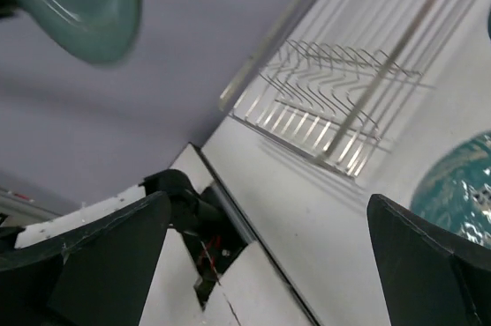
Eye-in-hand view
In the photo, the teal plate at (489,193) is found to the right of the gripper.
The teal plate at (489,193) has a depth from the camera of 33.8 centimeters.
